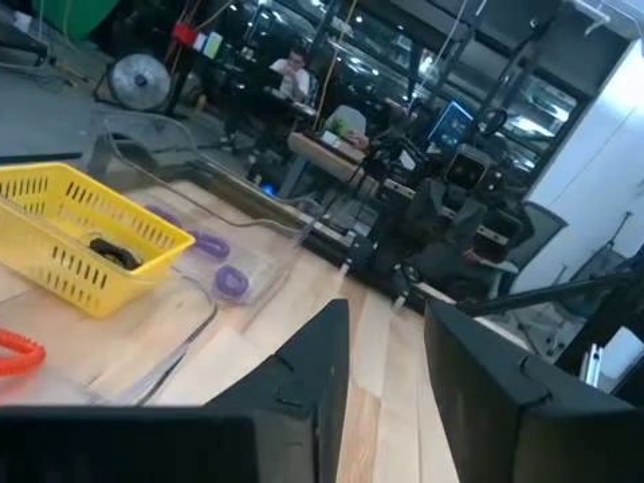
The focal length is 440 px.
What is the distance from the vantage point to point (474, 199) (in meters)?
0.540

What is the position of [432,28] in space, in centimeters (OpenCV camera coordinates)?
(95.9, -183.8, 369.7)

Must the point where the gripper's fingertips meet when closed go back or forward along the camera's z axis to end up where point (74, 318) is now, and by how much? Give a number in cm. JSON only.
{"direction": "forward", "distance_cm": 23.5}

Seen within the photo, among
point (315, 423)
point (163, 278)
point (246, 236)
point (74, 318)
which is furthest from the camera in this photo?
point (246, 236)

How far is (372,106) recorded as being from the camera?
3683mm

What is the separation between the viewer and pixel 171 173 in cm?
69.4

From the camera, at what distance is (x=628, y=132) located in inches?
137.18

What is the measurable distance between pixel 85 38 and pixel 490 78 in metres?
3.567

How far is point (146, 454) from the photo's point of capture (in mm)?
37

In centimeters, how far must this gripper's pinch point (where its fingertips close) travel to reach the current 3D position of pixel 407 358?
48.0

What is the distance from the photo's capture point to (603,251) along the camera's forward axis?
3696 millimetres

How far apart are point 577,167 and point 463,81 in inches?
49.15

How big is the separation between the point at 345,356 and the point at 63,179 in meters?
0.434

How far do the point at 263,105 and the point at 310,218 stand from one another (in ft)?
10.789

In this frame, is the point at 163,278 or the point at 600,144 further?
the point at 600,144

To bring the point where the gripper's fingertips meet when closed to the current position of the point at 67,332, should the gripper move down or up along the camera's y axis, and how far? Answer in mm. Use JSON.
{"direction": "down", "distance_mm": 47}

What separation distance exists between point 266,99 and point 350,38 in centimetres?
89.7

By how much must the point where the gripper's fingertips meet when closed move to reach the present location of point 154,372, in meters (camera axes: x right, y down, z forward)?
(-0.143, 0.079, 0.226)

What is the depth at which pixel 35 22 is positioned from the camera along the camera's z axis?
371.4 centimetres

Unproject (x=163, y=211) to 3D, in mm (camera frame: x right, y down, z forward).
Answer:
(-211, -40, 593)

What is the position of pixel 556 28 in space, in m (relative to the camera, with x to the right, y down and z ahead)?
(1.999, -1.817, 3.569)

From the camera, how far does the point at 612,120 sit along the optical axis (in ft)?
11.491

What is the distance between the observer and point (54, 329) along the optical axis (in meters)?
0.325

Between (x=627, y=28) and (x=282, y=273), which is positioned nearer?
(x=282, y=273)

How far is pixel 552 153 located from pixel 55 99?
4019 mm

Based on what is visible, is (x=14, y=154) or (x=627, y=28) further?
(x=627, y=28)

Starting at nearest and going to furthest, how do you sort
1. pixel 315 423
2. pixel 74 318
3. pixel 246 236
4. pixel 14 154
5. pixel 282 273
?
pixel 315 423 → pixel 74 318 → pixel 282 273 → pixel 246 236 → pixel 14 154
